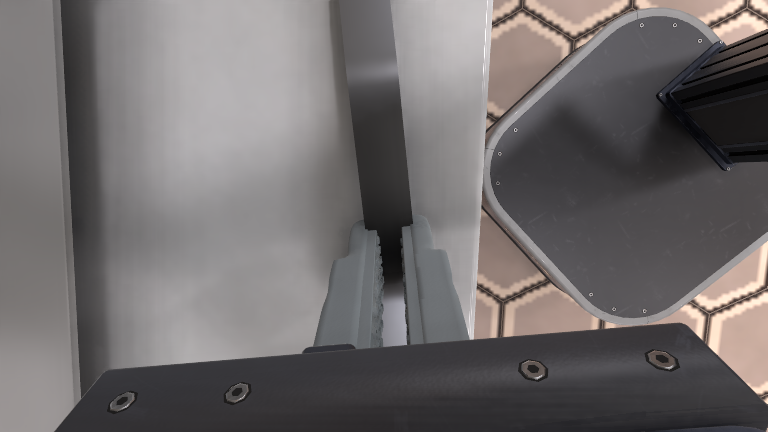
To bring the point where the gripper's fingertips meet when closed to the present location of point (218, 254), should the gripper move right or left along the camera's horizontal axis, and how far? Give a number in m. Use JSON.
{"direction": "left", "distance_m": 0.082}

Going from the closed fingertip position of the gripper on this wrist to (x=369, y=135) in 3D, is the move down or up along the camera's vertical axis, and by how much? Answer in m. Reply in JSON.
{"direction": "up", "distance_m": 0.038}

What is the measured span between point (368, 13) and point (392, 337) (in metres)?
0.125

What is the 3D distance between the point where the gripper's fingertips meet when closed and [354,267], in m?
0.040

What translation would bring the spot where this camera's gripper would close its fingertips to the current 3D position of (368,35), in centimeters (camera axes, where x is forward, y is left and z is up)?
(-2.2, 0.9, 7.3)

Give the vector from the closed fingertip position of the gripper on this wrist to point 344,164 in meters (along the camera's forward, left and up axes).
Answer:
(0.019, 0.021, 0.033)

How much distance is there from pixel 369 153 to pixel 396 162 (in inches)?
0.41

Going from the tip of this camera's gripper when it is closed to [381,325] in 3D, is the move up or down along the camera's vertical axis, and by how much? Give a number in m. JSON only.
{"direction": "down", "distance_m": 0.024}

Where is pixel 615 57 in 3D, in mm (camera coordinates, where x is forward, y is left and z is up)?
(701, -404, 276)

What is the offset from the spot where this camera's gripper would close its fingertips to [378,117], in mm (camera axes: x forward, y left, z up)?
(-20, 5, 44)

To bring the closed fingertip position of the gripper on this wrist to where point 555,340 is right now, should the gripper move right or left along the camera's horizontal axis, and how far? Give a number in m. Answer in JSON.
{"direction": "right", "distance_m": 0.028}

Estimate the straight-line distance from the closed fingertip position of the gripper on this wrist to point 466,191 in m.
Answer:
0.042

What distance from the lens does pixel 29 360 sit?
0.149 meters

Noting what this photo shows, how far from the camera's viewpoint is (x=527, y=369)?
2.62 inches

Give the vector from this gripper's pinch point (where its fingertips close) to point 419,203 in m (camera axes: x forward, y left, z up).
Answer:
(0.017, -0.013, 0.015)

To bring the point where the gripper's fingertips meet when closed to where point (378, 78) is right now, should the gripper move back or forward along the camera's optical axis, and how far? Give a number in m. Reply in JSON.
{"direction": "back", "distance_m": 0.023}

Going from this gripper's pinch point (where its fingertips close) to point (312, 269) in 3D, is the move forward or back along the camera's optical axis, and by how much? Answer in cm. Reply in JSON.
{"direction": "forward", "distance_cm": 2.5}

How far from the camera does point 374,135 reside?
144 millimetres

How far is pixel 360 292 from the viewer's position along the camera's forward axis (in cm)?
11.4
